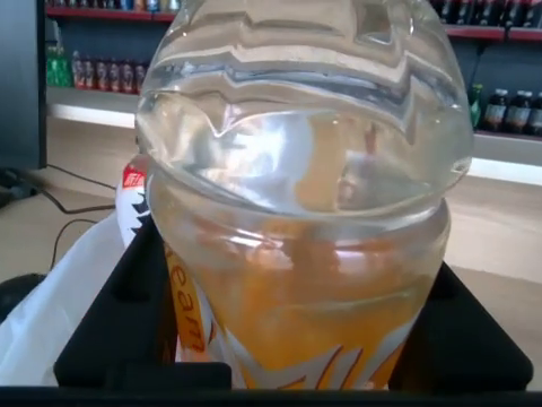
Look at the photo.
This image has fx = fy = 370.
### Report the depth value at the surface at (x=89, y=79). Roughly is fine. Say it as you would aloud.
one thousand seven hundred six millimetres

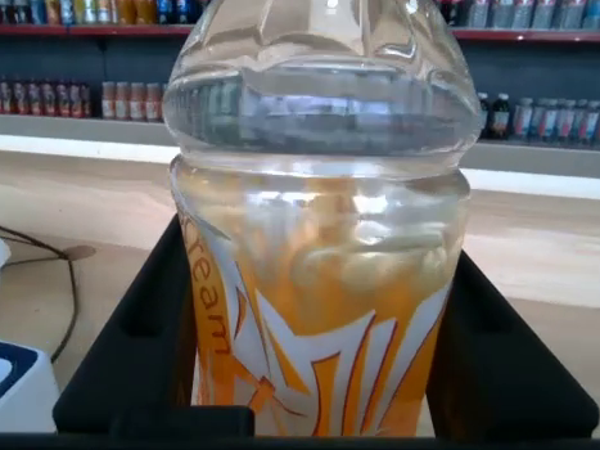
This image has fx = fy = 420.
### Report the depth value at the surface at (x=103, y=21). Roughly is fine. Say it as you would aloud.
one thousand seven hundred twenty-three millimetres

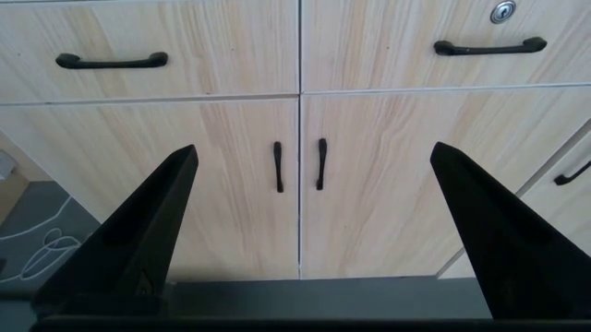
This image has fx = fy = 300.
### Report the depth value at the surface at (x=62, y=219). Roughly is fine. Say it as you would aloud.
one thousand two hundred eighty-seven millimetres

